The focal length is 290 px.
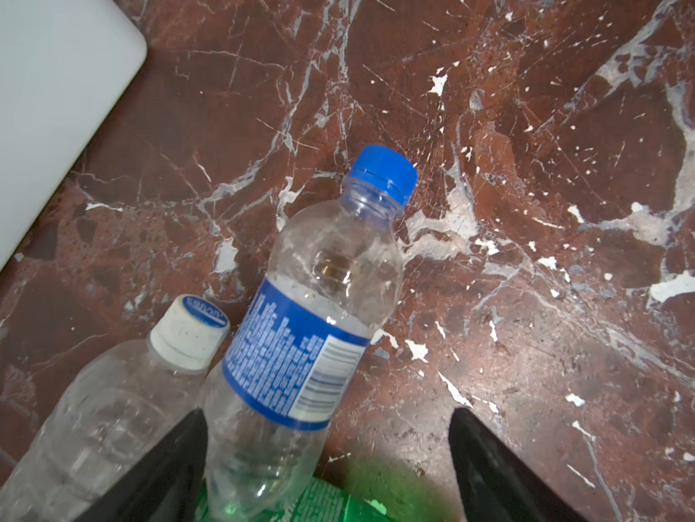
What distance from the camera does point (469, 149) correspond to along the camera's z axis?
169 millimetres

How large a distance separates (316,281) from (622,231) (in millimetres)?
165

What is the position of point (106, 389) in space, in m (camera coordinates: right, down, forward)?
(-0.104, 0.052, 0.119)

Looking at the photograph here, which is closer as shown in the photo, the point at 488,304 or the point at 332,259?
the point at 332,259

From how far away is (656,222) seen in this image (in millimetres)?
162

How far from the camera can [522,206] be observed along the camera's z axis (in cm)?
16.6

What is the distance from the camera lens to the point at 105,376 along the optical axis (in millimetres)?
122

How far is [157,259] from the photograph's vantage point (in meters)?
0.178

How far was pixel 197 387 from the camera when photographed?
0.138 m

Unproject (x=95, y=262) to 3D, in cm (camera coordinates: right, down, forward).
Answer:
(-16.5, 0.1, 18.1)

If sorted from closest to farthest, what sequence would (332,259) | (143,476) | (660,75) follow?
(143,476), (332,259), (660,75)

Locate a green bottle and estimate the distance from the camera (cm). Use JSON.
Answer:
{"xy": [320, 501], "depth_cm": 13.9}

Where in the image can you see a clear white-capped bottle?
(107, 420)

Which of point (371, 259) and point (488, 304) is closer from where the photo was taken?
point (371, 259)

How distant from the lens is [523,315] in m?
0.164

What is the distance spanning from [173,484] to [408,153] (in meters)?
0.169

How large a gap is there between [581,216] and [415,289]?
0.310 ft

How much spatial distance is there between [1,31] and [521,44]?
10.01 inches

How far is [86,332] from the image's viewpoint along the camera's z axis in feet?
0.589
